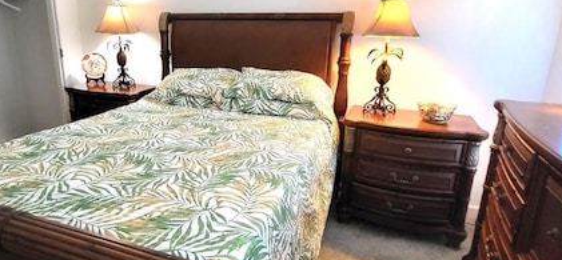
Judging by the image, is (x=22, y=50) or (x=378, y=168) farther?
(x=22, y=50)

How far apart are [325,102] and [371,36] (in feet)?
1.75

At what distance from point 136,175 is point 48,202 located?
0.93 ft

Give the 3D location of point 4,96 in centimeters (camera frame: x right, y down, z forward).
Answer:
(-287, -34, 330)

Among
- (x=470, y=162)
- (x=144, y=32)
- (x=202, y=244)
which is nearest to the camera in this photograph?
(x=202, y=244)

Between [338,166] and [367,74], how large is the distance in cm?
68

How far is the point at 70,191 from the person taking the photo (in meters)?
1.06

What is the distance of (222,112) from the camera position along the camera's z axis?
2.16 meters

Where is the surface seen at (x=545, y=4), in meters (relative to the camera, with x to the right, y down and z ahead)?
(1.51, -0.73, 2.08)

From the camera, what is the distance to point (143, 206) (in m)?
0.99

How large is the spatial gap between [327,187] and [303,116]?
44 centimetres

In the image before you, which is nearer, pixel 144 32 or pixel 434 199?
pixel 434 199

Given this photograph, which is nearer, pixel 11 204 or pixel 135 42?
pixel 11 204

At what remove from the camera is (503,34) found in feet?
7.16

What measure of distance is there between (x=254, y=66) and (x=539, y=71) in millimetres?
1795

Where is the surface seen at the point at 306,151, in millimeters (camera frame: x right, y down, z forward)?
(107, 93, 1578)

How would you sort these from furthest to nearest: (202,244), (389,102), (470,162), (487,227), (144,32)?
(144,32) > (389,102) > (470,162) > (487,227) > (202,244)

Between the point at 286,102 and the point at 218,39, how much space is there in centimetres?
85

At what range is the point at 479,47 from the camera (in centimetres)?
224

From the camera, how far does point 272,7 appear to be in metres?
2.50

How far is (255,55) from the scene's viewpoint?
254 centimetres

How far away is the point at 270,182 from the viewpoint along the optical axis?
121 centimetres

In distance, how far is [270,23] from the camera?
2.47m
